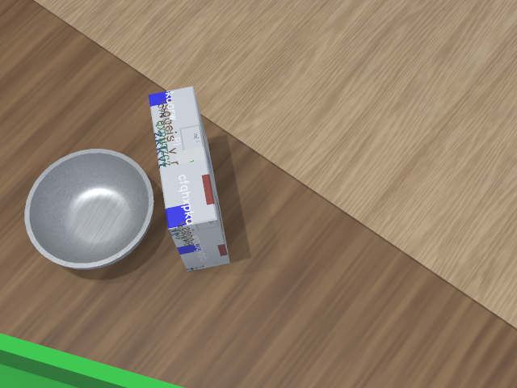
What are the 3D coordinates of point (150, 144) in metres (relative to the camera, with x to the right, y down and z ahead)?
(-0.073, -0.034, 0.507)

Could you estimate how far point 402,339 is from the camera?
1.446 ft

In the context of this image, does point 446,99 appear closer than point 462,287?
No

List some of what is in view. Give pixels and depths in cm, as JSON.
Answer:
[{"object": "bowl", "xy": [89, 208], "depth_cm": 48.5}]

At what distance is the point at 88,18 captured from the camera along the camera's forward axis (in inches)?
53.31

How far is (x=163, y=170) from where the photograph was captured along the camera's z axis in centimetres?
41.7

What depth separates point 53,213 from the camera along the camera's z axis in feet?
1.573

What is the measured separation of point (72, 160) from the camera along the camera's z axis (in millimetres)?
477

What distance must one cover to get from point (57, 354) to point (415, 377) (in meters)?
0.201

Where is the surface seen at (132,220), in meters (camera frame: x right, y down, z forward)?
(-0.081, 0.017, 0.479)

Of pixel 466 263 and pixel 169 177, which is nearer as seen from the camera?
pixel 169 177

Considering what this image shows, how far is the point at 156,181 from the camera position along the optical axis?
49.5cm

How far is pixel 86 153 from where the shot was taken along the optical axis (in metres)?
0.476

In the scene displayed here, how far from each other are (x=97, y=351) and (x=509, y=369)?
0.242 metres

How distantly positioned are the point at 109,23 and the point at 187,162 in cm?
99.9

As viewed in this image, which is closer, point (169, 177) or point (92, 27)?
point (169, 177)

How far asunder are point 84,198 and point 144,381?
163 millimetres

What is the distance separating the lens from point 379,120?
4.029 ft
